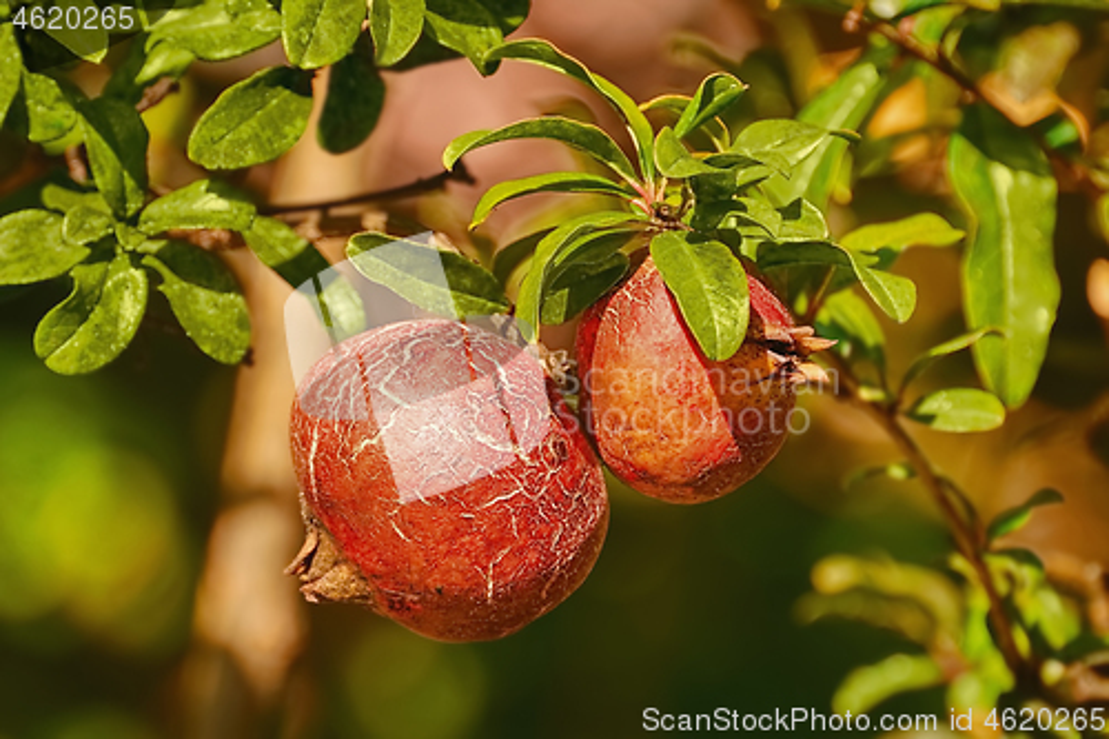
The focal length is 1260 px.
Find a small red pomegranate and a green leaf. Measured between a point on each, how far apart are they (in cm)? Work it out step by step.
Small red pomegranate: at (442, 482), depth ≈ 18.6 cm
Green leaf: at (1005, 247), depth ≈ 23.6 cm
Difference in the image plane ≈ 10.8 cm
Depth difference = 23.6 - 18.6 = 5.0 cm
Total distance = √(difference in the image plane² + depth difference²) = √(10.8² + 5.0²) = 11.9 cm
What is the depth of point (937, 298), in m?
0.325
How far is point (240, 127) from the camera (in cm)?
20.3
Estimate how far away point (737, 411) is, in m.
0.189
